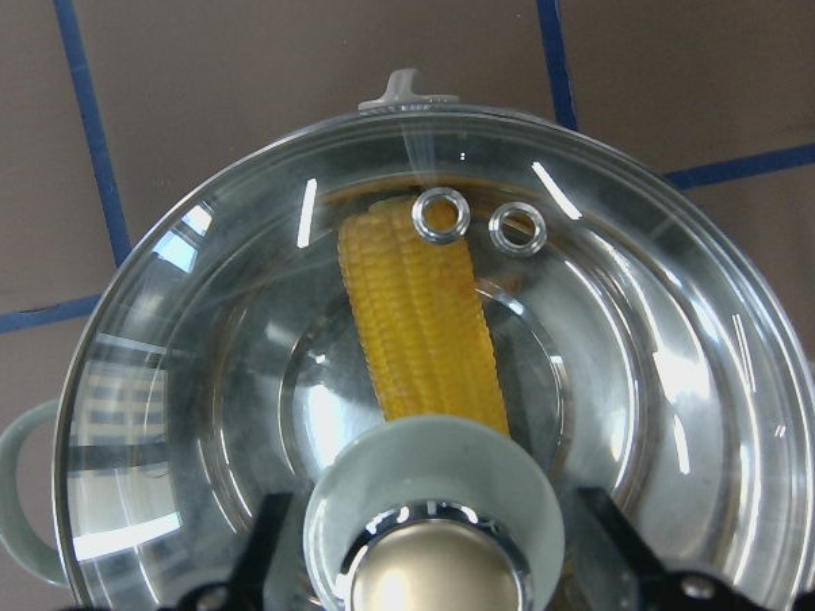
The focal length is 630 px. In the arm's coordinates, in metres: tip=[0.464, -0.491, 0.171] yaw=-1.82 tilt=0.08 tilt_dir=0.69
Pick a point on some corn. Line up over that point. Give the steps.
Corn: at (416, 305)
Spot straight below the gripper: (432, 517)
Offset right in the picture ≈ -0.005 m
Offset up in the picture ≈ 0.047 m
Picture right, in the arm's axes = (cos(yaw), sin(yaw)) = (cos(-1.82), sin(-1.82)) = (-0.247, -0.969)
Picture up, in the arm's axes = (-sin(yaw), cos(yaw)) = (0.969, -0.247)
Move = offset right × picture right + offset up × picture up = -0.005 × (-0.247, -0.969) + 0.047 × (0.969, -0.247) = (0.047, -0.007) m
Target = tip + move = (0.464, -0.491) + (0.047, -0.007) = (0.511, -0.498) m
Length of the move = √(0.047² + (-0.007)²) = 0.048 m
Lined up before the move (within 0.02 m)? 0.048 ≥ 0.02, so no
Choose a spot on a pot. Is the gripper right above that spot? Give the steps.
Pot: at (196, 319)
Spot straight below the gripper: (432, 517)
Offset right in the picture ≈ -0.082 m
Offset up in the picture ≈ 0.045 m
Picture right, in the arm's axes = (cos(yaw), sin(yaw)) = (cos(-1.82), sin(-1.82)) = (-0.247, -0.969)
Picture up, in the arm's axes = (-sin(yaw), cos(yaw)) = (0.969, -0.247)
Move = offset right × picture right + offset up × picture up = -0.082 × (-0.247, -0.969) + 0.045 × (0.969, -0.247) = (0.064, 0.068) m
Target = tip + move = (0.464, -0.491) + (0.064, 0.068) = (0.528, -0.423) m
Length of the move = √(0.064² + 0.068²) = 0.093 m
Lined up (within 0.02 m)? 0.093 ≥ 0.02, so no
